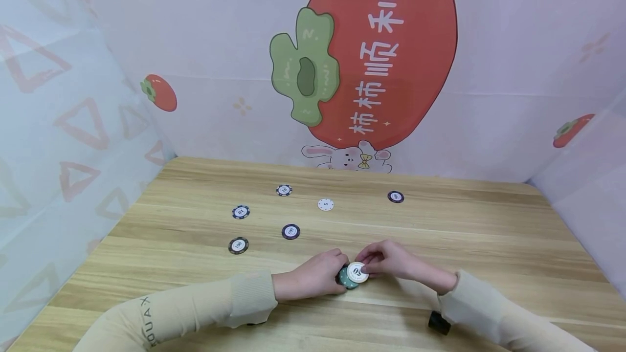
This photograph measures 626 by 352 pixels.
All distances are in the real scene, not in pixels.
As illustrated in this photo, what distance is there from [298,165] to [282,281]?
36.9 centimetres

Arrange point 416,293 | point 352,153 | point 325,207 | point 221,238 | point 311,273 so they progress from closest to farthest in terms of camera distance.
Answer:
point 311,273 → point 416,293 → point 221,238 → point 325,207 → point 352,153

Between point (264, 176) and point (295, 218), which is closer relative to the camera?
point (295, 218)

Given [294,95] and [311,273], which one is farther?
[294,95]

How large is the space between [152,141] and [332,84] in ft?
1.580

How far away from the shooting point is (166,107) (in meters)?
0.535

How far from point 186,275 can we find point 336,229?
0.304 meters

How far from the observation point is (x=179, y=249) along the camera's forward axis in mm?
460

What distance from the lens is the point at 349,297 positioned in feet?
1.331

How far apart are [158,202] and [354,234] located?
46.1 cm

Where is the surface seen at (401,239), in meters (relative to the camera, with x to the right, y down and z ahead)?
(0.177, 0.153, 0.493)

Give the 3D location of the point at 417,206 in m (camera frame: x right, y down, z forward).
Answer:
(0.238, 0.082, 0.557)

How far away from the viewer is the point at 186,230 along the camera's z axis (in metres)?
0.489

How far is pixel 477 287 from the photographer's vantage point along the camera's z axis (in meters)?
0.306

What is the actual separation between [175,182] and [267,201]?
249mm

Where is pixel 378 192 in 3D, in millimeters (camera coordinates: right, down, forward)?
(151, 47, 582)

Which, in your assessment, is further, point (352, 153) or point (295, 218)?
point (352, 153)

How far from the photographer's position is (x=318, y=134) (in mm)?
560

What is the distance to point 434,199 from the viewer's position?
57.1cm

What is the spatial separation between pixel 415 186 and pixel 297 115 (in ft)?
1.170

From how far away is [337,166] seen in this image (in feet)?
2.084

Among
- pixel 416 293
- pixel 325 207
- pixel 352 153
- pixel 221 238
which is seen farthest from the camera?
pixel 352 153

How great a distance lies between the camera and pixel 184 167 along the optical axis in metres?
0.624
